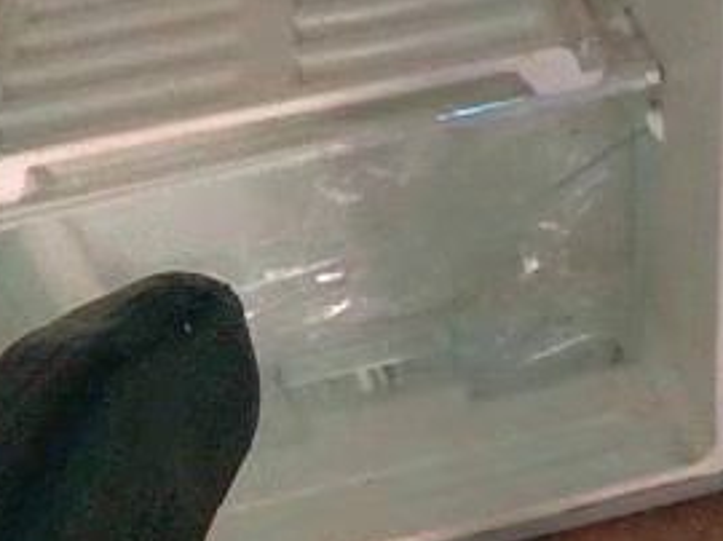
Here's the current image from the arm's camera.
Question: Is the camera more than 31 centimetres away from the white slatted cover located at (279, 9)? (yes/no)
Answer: Yes.

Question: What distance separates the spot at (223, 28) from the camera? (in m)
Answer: 0.587 metres.

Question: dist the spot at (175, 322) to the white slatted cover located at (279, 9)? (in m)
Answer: 0.522 metres.

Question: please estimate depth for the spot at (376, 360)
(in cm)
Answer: 68.0 centimetres.

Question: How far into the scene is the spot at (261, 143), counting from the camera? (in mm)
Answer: 540 millimetres.

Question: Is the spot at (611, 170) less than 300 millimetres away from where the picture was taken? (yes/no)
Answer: No.

